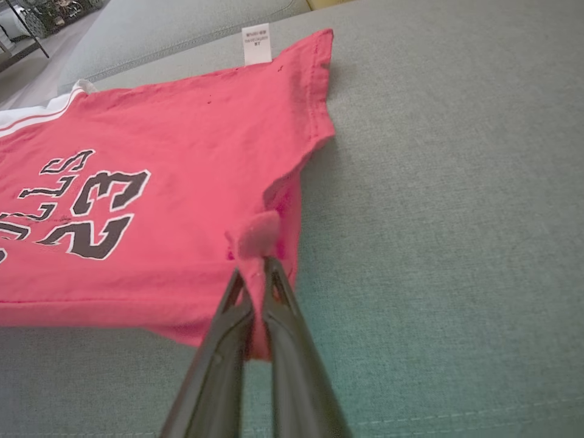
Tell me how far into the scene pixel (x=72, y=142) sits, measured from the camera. 285 mm
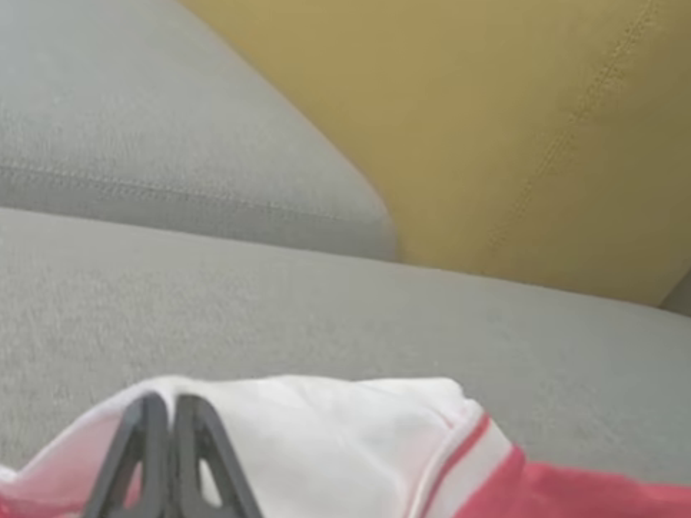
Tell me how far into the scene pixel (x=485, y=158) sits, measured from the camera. 733 mm
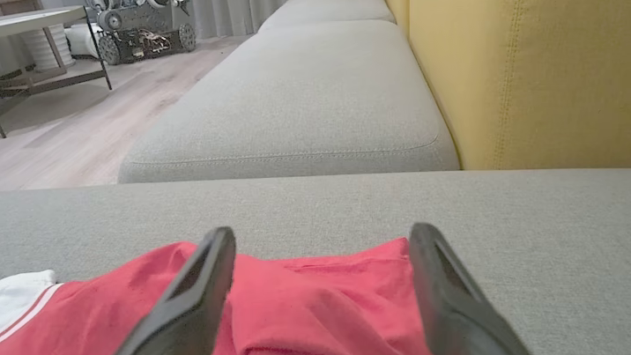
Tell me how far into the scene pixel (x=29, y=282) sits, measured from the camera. 345 mm
